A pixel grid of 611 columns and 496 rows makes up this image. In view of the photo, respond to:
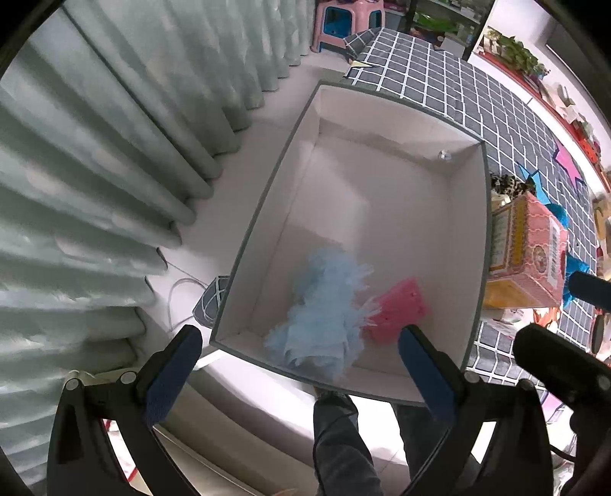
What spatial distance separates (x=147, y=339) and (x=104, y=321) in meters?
0.269

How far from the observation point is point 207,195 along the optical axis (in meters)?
0.866

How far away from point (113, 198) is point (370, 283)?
66.2 cm

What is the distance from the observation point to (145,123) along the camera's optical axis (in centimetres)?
43.3

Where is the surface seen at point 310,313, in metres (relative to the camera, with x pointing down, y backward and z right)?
(0.040, -0.172, 0.008)

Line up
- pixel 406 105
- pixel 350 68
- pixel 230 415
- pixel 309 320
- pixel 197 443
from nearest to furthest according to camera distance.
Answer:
pixel 309 320, pixel 406 105, pixel 350 68, pixel 197 443, pixel 230 415

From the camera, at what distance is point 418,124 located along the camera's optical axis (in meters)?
0.210

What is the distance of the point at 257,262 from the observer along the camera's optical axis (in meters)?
0.209

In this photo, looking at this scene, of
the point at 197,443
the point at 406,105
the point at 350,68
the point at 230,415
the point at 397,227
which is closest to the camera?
the point at 406,105

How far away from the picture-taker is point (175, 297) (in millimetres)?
825

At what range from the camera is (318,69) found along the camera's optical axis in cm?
99.2

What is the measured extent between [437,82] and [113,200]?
0.829m

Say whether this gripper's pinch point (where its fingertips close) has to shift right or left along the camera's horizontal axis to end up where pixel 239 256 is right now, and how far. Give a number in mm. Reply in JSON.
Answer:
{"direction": "left", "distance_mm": 43}

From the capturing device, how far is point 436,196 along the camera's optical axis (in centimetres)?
26.3

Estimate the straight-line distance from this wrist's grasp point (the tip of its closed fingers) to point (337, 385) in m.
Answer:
0.065

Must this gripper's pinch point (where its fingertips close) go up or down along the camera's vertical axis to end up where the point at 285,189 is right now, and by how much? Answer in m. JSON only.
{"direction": "up", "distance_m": 0.104}

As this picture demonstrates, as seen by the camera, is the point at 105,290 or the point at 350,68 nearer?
the point at 350,68

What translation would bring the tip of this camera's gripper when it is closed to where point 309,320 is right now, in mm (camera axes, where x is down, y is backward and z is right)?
(10, -37, 8)

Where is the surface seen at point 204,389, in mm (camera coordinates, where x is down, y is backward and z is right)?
(497, -744, -363)

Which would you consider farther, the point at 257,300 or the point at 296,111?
the point at 296,111

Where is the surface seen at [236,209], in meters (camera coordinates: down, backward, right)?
(-0.193, -0.869, -0.243)

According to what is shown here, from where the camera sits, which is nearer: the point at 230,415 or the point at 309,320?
the point at 309,320

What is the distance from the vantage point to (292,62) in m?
0.951

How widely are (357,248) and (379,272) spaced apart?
0.037 meters

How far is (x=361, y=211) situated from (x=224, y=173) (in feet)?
2.637

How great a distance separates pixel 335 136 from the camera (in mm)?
287

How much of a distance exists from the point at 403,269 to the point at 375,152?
158mm
